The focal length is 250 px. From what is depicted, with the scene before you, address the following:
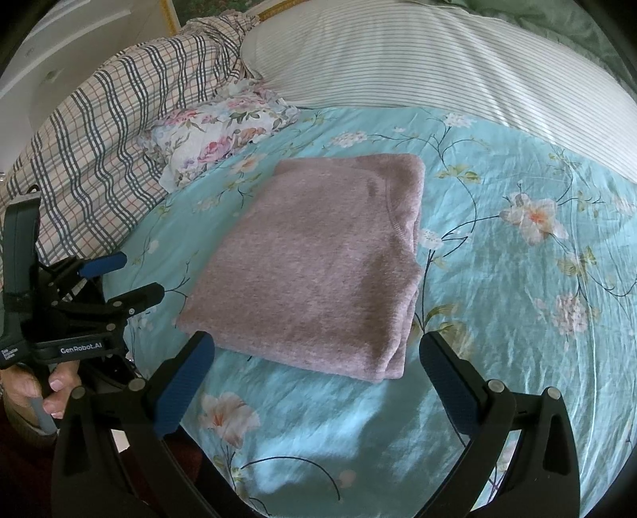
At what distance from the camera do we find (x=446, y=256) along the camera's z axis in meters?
0.225

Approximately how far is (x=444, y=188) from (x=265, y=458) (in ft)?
1.188

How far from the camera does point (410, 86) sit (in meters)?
0.398

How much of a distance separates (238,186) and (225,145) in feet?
0.699

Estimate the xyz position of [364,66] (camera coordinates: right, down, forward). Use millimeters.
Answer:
(112, -442, 415)

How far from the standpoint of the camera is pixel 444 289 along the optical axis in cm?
20.1

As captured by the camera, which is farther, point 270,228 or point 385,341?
point 270,228

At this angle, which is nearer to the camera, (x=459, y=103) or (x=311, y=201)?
(x=311, y=201)

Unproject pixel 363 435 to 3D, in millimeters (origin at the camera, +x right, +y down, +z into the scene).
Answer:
(34, 122, 138)

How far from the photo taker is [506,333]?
0.145 metres

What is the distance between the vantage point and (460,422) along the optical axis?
0.062 m

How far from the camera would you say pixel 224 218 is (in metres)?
0.369

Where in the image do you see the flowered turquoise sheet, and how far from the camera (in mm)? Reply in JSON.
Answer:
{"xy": [517, 287], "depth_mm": 168}

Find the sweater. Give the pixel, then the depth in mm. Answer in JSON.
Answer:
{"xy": [318, 262], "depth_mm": 208}

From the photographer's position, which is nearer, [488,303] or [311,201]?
[488,303]

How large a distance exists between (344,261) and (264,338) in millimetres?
89

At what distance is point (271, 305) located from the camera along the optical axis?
191mm

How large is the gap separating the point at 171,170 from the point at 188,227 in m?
0.263

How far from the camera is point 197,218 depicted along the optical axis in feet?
1.299
